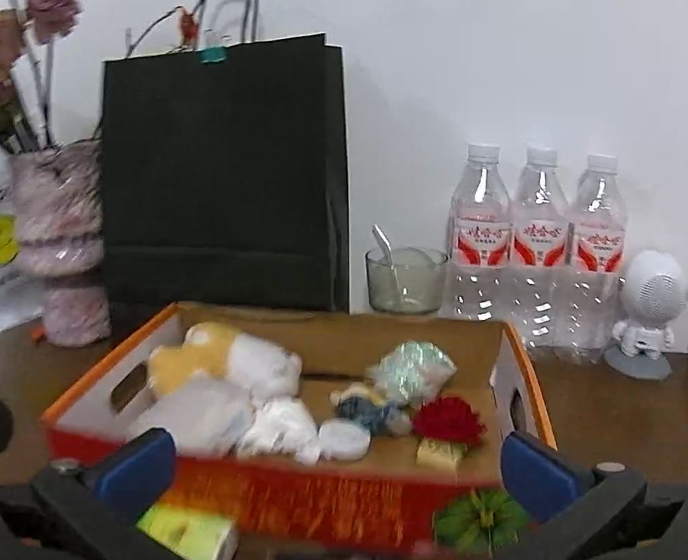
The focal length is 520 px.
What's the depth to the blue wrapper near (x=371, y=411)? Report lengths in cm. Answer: ~40.2 centimetres
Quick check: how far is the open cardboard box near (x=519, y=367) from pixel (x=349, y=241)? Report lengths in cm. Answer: ~26.5 centimetres
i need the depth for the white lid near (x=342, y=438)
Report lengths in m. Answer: ~0.387 metres
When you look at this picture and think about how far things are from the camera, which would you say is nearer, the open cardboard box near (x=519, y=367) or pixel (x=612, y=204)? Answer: The open cardboard box near (x=519, y=367)
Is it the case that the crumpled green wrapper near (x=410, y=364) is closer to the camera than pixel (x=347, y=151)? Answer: Yes
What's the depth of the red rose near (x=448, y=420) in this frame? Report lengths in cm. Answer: ~37.9 centimetres
